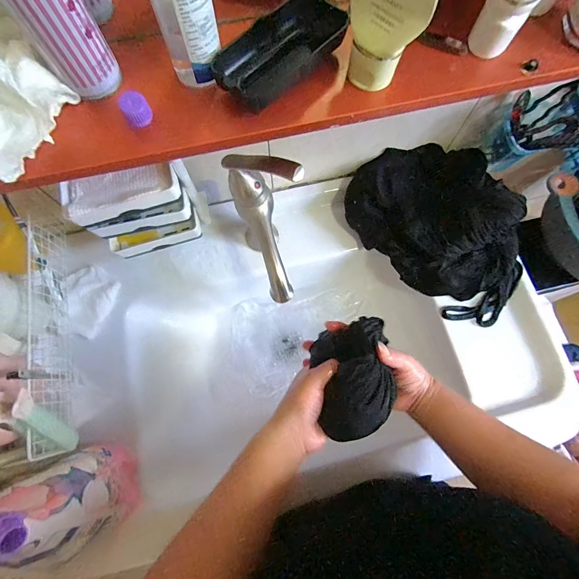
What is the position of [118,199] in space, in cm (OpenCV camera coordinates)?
(-18.5, -9.7, 34.6)

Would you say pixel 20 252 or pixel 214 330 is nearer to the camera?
pixel 20 252

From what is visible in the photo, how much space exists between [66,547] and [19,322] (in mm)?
238

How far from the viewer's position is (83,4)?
0.21m

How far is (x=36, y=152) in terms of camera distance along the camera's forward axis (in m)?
0.24

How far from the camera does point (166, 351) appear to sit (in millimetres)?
537

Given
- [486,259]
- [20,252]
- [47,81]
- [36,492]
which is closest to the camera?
[47,81]

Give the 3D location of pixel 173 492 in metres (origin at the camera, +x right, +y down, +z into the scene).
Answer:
(-0.168, 0.294, 0.464)

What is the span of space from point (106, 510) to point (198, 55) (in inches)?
17.62

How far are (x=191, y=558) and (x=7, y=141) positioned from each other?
1.193 feet

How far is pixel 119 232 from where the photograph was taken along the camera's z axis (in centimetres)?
41.1

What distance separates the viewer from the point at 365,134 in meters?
0.49

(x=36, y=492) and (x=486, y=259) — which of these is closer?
(x=36, y=492)

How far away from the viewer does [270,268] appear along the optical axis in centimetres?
39.8

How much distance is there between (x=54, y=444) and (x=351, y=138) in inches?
21.73

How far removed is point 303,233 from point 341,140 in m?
0.16

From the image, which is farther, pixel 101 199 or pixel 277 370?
pixel 277 370

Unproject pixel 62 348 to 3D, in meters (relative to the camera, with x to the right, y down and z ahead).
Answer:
(-0.328, 0.086, 0.464)

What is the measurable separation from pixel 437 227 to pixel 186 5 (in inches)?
16.48

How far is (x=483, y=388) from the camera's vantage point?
57.1 cm

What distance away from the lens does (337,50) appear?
0.877 feet

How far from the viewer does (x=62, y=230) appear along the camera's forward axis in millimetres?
435

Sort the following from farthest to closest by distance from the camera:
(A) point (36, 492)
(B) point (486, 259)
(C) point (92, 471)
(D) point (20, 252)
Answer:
(B) point (486, 259), (D) point (20, 252), (C) point (92, 471), (A) point (36, 492)
